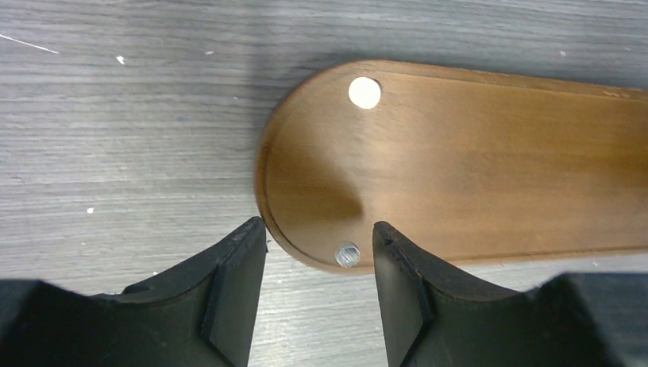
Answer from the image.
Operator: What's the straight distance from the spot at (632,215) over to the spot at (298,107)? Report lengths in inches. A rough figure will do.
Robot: About 9 in, straight-line.
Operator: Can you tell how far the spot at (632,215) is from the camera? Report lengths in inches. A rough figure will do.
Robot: 8 in from the camera.
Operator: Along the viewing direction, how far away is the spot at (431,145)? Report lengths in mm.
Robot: 160 mm, roughly.
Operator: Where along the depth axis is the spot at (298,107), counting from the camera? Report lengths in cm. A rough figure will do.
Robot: Estimated at 14 cm.
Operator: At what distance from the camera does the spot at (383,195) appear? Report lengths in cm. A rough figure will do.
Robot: The spot at (383,195) sits about 16 cm away.
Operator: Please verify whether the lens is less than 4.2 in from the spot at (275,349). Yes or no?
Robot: no
